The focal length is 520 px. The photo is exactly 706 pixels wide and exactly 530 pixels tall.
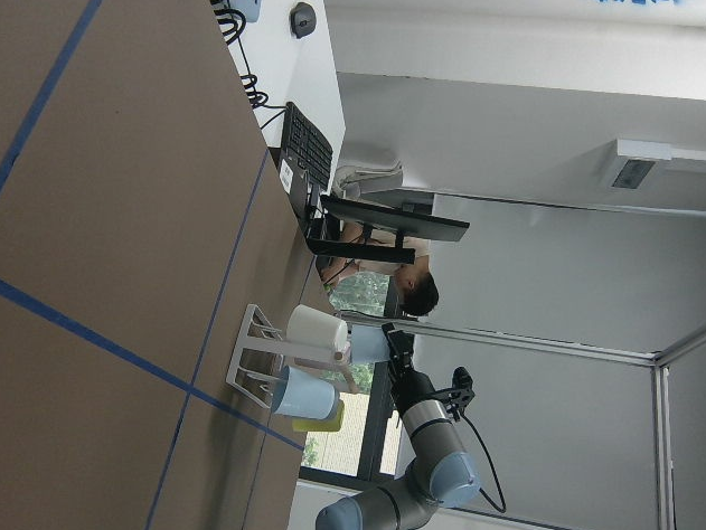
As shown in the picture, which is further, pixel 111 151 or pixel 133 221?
pixel 133 221

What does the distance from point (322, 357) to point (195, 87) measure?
42.4 cm

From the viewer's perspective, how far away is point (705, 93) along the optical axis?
2.165m

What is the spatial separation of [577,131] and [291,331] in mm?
2137

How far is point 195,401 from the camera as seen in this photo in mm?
708

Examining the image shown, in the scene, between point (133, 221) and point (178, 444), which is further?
point (178, 444)

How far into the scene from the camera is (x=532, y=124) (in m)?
2.484

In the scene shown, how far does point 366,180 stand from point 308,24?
153.0cm

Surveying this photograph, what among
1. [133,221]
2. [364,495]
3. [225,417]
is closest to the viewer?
[133,221]

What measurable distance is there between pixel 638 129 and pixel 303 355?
87.90 inches

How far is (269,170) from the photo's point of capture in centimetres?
87.0

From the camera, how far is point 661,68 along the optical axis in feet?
7.287

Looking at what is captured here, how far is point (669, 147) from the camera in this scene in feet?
7.966

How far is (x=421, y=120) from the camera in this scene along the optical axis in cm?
259.0

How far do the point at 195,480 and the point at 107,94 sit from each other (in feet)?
1.764

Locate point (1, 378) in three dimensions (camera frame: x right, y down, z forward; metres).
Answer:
(-0.259, 0.084, 0.382)

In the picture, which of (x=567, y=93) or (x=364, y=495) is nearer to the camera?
(x=364, y=495)

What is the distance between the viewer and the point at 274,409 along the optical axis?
804mm

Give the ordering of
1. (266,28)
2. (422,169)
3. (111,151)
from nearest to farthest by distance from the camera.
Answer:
1. (111,151)
2. (266,28)
3. (422,169)

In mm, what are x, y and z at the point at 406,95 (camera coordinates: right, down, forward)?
(253, -797, 2453)

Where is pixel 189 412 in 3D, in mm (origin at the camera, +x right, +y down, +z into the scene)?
(-219, 197, 697)

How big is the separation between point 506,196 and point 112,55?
2856mm

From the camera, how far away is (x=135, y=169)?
0.512 meters
